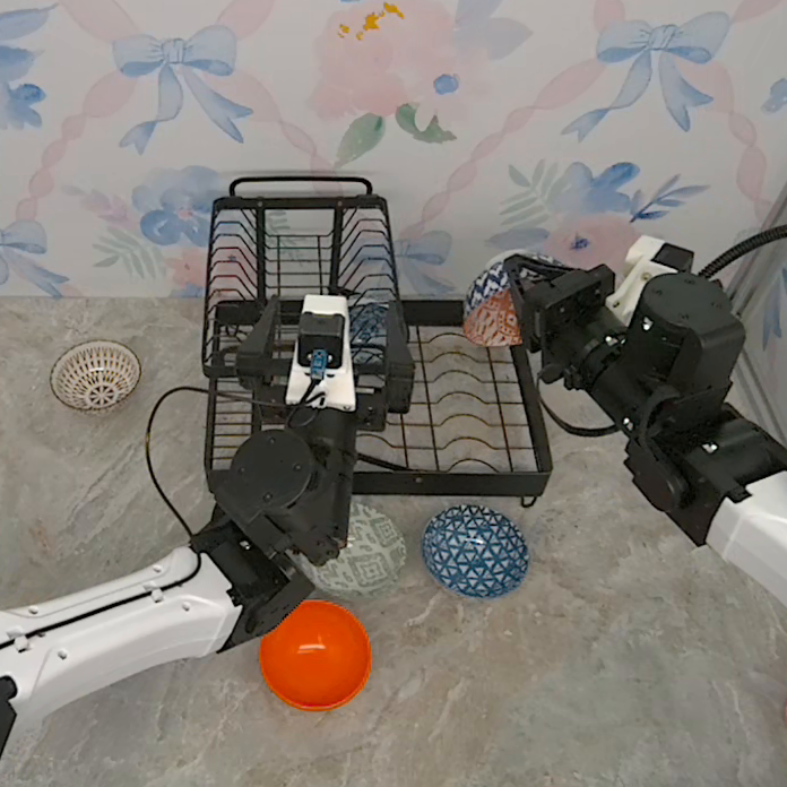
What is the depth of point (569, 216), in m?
1.15
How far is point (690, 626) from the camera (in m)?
0.92
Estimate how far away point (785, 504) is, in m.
0.53
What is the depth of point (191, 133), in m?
1.05
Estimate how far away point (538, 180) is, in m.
1.10
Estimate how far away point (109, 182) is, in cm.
110.7
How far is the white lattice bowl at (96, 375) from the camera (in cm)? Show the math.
Actual size ≈ 11.7 cm
Edges: (50, 375), (141, 375)
Apparent size = 141 - 50 = 91 px
Focal length ≈ 840 px
Distance = focal length × actual size / apparent size = 840 × 11.7 / 91 = 108.0 cm
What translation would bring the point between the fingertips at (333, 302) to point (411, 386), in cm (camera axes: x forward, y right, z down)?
-4.4, 5.8, 7.0
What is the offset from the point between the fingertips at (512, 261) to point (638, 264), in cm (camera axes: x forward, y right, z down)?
-6.1, 8.6, 1.1
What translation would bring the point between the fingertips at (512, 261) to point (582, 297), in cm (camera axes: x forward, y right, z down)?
-9.3, 2.9, 4.2
